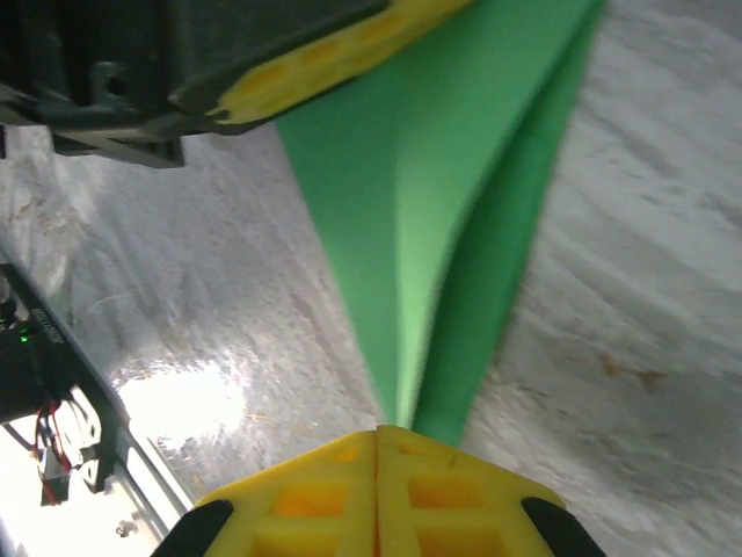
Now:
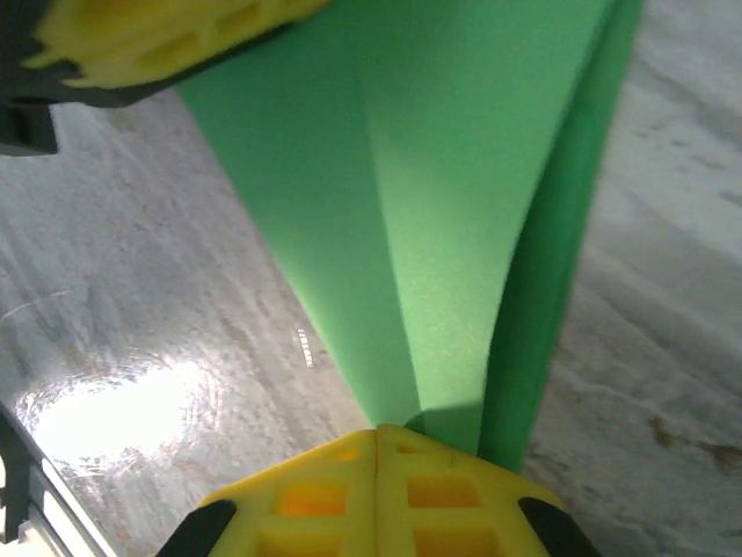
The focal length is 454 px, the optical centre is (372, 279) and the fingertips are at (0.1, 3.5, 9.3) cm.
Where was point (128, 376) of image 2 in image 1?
[211, 345]
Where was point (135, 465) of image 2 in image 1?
[211, 419]
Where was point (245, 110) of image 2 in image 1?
[318, 136]
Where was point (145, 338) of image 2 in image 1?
[228, 312]
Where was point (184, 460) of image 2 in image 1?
[254, 411]
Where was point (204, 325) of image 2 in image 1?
[277, 300]
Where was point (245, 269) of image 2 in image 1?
[311, 255]
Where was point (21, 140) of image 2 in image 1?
[168, 157]
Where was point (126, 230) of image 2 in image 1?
[218, 226]
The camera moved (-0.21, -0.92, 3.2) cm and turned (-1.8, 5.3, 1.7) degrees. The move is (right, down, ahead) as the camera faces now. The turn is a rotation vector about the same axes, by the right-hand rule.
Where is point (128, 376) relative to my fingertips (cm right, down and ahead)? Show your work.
In image 1: (211, 345)
Lens distortion: small
Without the rotation = (211, 345) rotated by (1.8, -5.3, -1.7) degrees = (165, 338)
Shift in y = 338 - 376 = -38 px
Pixels from centre = 338 - 279 = 59 px
Depth = (focal length · move down - pixels from centre · move ahead) / shift = (454 · (-0.92) - 59 · 3.2) / (-38) = (-417.68 - 188.8) / (-38) = -606.48 / (-38) = 16.0 cm
Right of the camera = (x - centre x) · depth / focal length = (128 - 372) · 16.0 / 454 = -8.6 cm
Down from the camera = (y - centre y) · depth / focal length = (376 - 279) · 16.0 / 454 = 3.4 cm
Offset = (right, down, depth) - fingertips = (-8.6, 3.4, 16.0) - (0.1, 3.5, 9.3) = (-8.7, -0.1, 6.7) cm
Between the fingers? no
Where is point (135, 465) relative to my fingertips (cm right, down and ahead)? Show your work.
In image 1: (211, 419)
Lens distortion: small
Without the rotation = (211, 419) rotated by (1.8, -5.3, -1.7) degrees = (168, 414)
Shift in y = 414 - 465 = -51 px
Pixels from centre = 414 - 279 = 135 px
Depth = (focal length · move down - pixels from centre · move ahead) / shift = (454 · (-0.92) - 135 · 3.2) / (-51) = (-417.68 - 432) / (-51) = -849.68 / (-51) = 16.7 cm
Right of the camera ≈ -8.8 cm
Down from the camera ≈ 7.0 cm
Offset = (right, down, depth) - fingertips = (-8.8, 7.0, 16.7) - (0.1, 3.5, 9.3) = (-8.9, 3.5, 7.4) cm
Between the fingers? no
